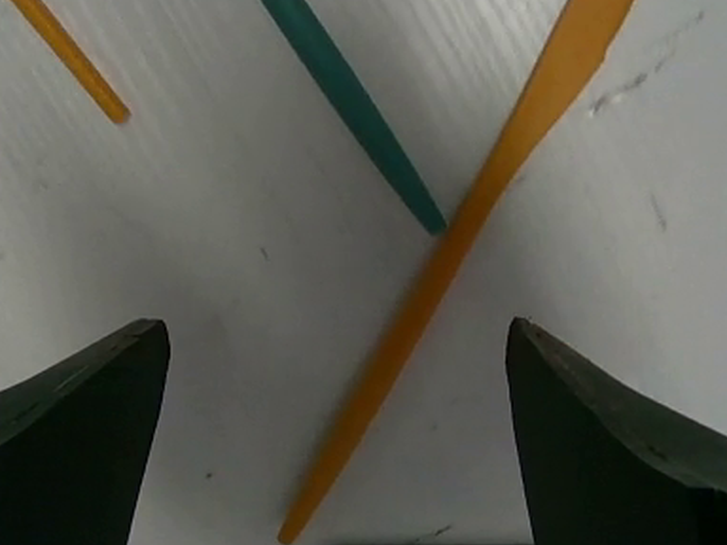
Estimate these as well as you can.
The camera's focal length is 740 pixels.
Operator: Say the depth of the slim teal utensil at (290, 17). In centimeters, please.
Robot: 16.6
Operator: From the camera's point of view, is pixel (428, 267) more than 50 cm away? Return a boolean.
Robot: False
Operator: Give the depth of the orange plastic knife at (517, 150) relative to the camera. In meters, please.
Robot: 0.176
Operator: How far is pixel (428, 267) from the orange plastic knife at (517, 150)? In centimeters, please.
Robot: 3.6
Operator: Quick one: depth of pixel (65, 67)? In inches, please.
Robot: 6.7
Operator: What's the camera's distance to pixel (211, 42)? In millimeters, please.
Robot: 169
